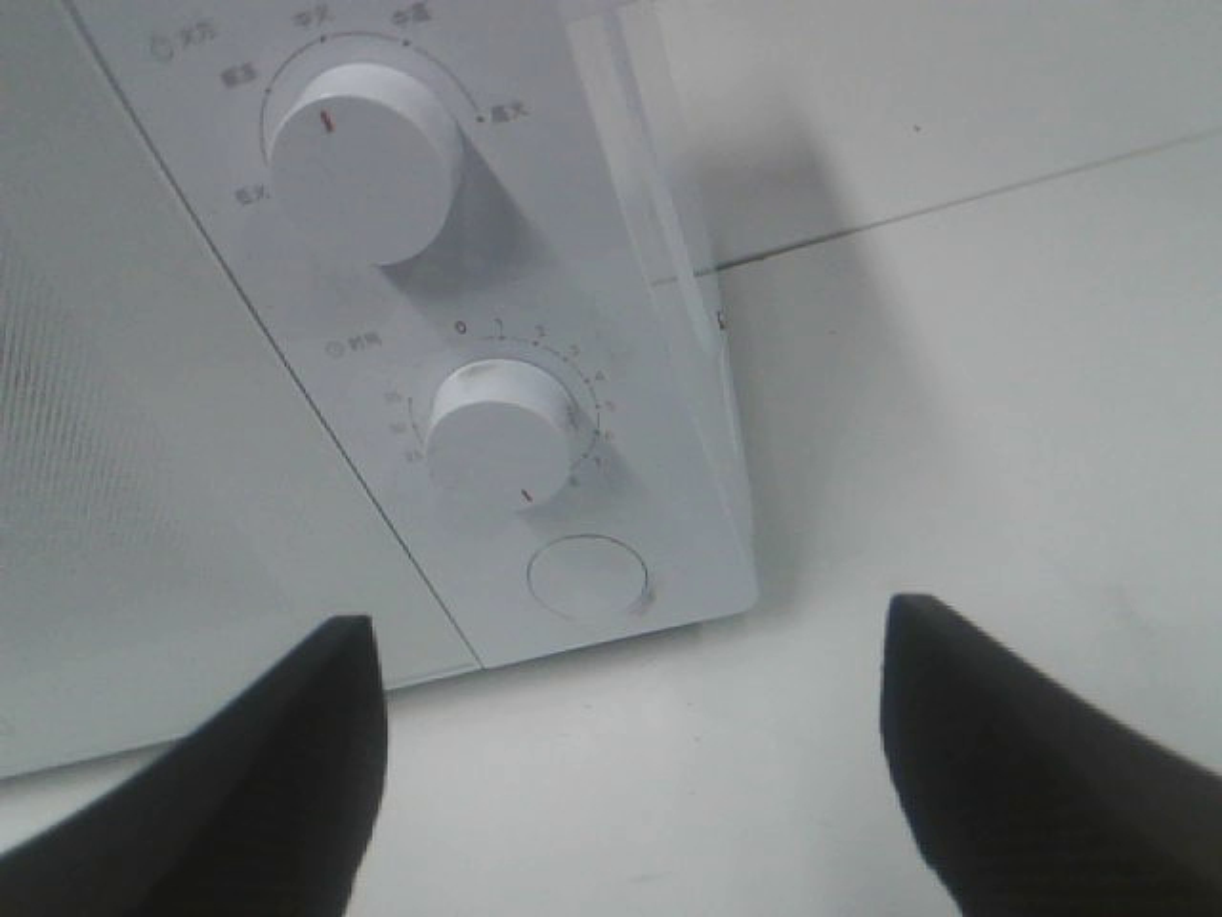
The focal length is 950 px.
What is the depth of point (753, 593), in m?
0.283
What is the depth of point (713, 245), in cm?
51.2
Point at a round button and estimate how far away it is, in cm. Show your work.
Pixel: (587, 574)
Endpoints: (527, 576), (646, 576)
Span in pixels = 646 - 527 = 119 px
Real span ≈ 3.4 cm
Depth = focal length · real span / span in pixels = 950 · 3.4 / 119 = 27.1 cm
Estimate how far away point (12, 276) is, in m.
0.225
